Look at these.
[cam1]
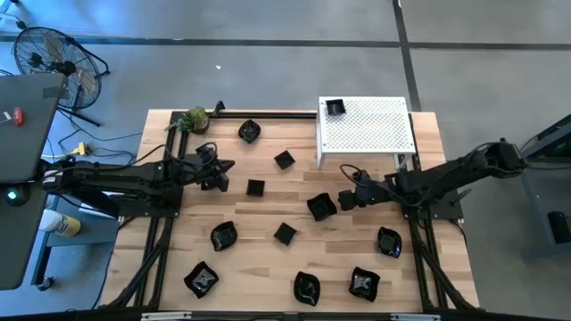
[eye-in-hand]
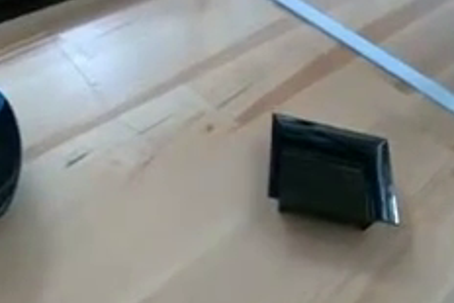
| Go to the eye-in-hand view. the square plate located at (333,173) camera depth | 32 cm. |
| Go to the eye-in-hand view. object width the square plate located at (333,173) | 6 cm. |
